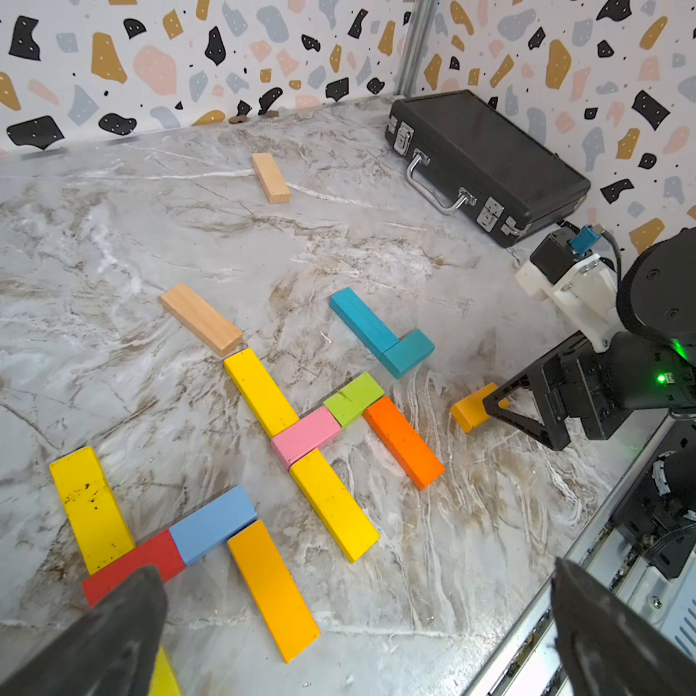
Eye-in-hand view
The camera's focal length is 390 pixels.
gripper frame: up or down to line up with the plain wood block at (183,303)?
down

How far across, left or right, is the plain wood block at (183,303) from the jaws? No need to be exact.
left: 0.18 meters

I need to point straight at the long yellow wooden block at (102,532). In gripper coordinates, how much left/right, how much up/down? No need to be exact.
left: 0.19 meters / down: 0.14 meters

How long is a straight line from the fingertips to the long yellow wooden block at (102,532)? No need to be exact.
0.27 meters

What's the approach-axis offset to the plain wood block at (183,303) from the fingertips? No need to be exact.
0.32 meters

